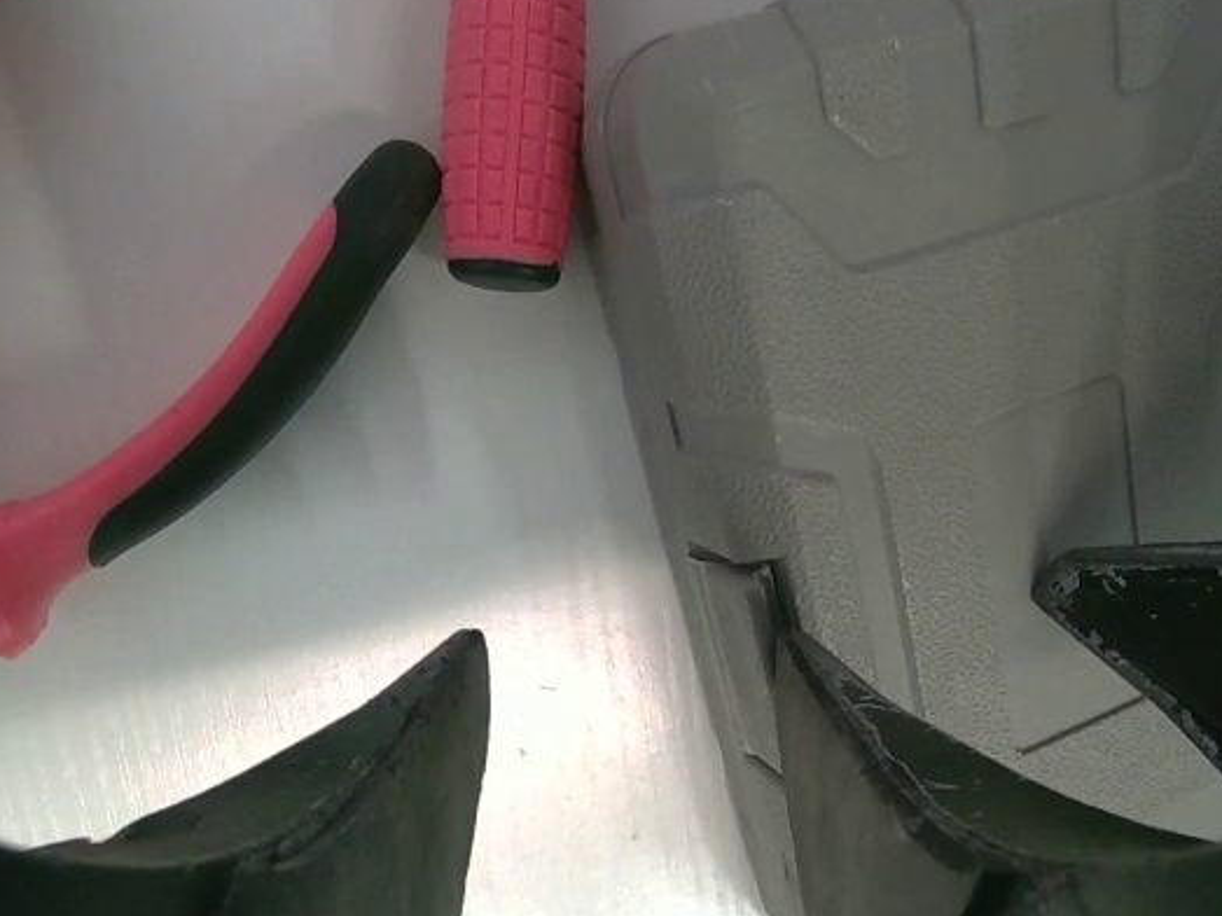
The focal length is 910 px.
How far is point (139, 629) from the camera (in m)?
0.160
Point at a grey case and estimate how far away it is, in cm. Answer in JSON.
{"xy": [945, 281], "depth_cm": 14.1}
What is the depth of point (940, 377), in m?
0.145
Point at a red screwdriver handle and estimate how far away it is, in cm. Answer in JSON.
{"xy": [512, 75], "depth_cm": 13.6}
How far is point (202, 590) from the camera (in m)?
0.162
